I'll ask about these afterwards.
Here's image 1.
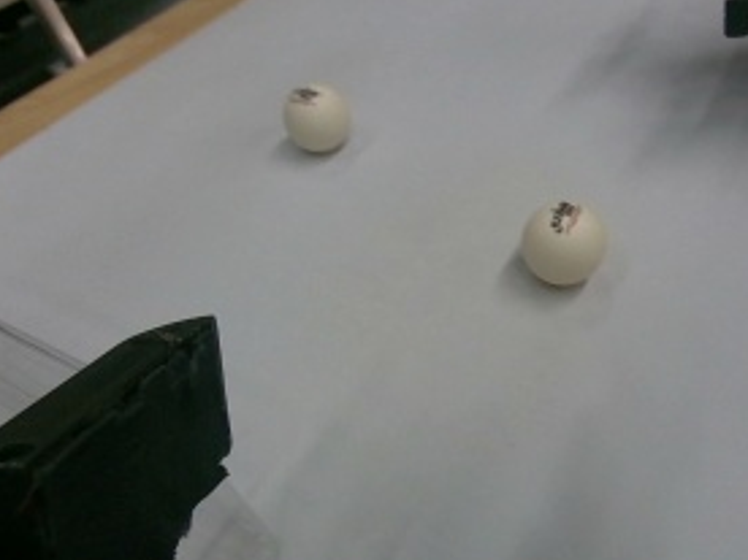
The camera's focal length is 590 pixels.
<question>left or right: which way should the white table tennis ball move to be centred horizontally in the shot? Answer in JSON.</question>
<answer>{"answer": "left"}</answer>
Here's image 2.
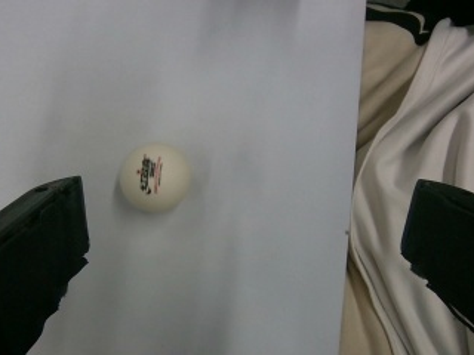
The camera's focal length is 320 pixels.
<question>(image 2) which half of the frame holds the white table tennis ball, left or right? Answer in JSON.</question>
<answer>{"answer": "left"}</answer>
